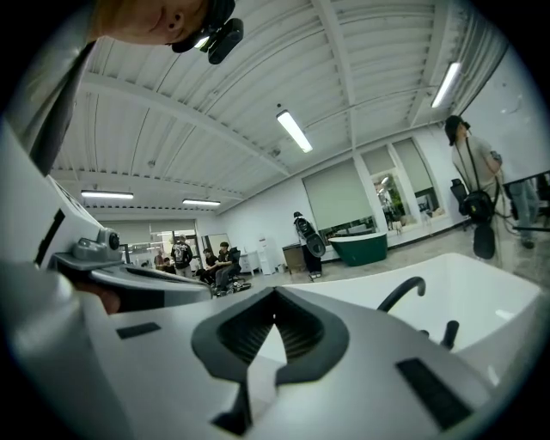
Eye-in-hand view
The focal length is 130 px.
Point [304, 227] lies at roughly 2.57 metres from the camera.
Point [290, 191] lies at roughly 3.94 metres from the camera.
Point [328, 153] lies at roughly 3.10 metres from the camera.
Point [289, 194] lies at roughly 3.97 metres from the camera.
